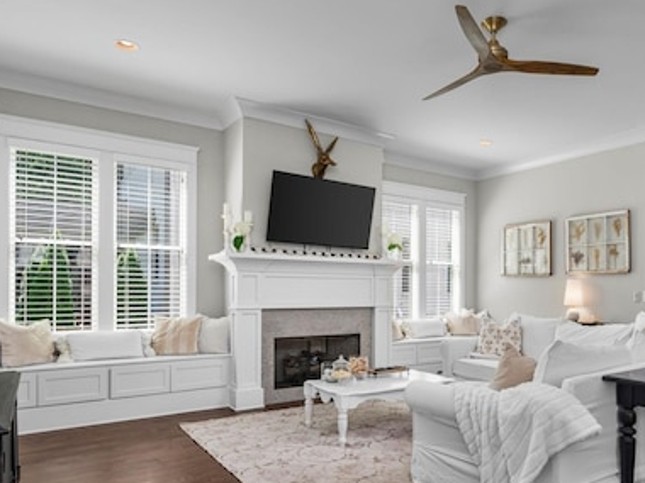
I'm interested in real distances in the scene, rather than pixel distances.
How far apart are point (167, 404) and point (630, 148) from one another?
5.66 metres

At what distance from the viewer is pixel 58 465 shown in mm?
3822

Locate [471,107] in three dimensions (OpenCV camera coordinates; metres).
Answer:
(1.52, -1.35, 5.41)

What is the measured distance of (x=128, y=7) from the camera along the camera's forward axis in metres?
3.92

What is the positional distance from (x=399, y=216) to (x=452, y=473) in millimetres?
4910

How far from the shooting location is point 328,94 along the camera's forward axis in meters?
5.28

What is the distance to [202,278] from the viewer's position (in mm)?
5946

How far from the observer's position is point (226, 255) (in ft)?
17.9

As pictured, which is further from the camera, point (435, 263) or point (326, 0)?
point (435, 263)

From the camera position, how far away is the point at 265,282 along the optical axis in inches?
221

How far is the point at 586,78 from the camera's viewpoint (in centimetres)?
447

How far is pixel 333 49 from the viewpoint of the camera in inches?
171

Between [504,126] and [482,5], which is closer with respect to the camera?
[482,5]

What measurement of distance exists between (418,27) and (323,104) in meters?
1.83

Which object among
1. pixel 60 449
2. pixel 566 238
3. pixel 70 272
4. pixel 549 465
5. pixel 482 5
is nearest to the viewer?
pixel 549 465

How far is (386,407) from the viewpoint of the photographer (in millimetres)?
5117

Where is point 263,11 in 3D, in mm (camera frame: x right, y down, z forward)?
(-362, -1524, 3815)

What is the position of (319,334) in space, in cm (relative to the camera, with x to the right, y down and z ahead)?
(-1, 103, 589)

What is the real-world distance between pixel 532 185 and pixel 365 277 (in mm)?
2809

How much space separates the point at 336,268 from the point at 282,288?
68 cm

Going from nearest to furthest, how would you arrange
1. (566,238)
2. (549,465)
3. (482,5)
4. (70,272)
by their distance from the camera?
(549,465)
(482,5)
(70,272)
(566,238)

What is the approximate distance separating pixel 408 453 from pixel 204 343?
2664 mm

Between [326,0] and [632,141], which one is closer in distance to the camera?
[326,0]
